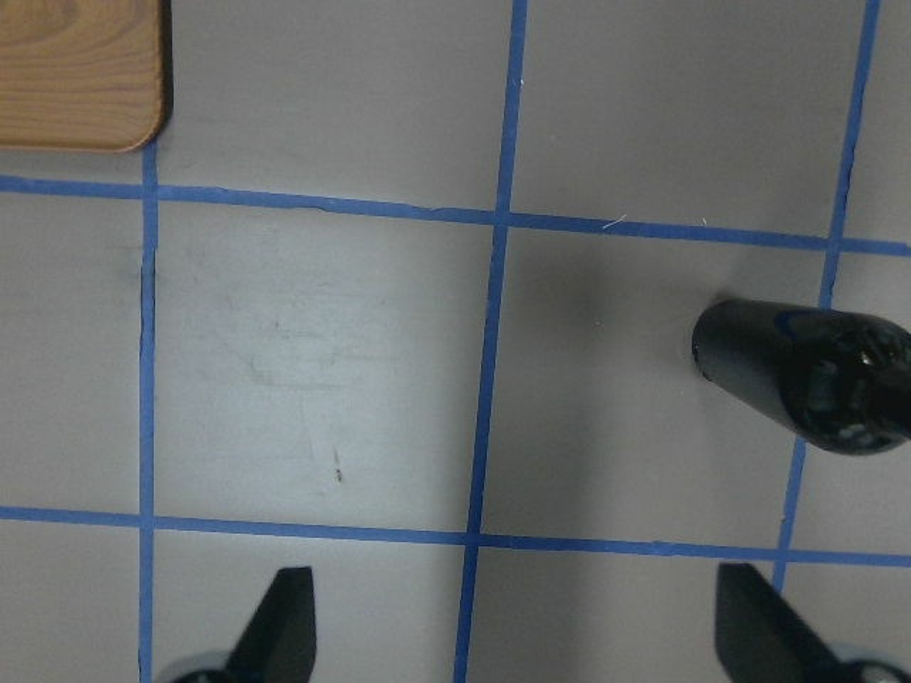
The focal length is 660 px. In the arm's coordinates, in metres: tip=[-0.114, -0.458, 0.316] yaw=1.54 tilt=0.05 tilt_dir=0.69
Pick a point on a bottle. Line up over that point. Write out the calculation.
Bottle: pixel (827, 373)
Where the gripper would land: (462, 360)
Offset right in the image ~ 0.175 m
Offset up in the image ~ 0.017 m
Image right, in the arm's axes = (cos(yaw), sin(yaw)) = (cos(1.54), sin(1.54)) = (0.031, 1.000)
Image up, in the arm's axes = (-sin(yaw), cos(yaw)) = (-1.000, 0.031)
Move = offset right * image right + offset up * image up = 0.175 * (0.031, 1.000) + 0.017 * (-1.000, 0.031) = (-0.012, 0.176) m
New position = tip + move = (-0.114, -0.458) + (-0.012, 0.176) = (-0.126, -0.282) m
Length of the move = sqrt((-0.012)**2 + 0.176**2) = 0.176 m
Already lined up (within 0.02 m)? 0.176 >= 0.02, so no
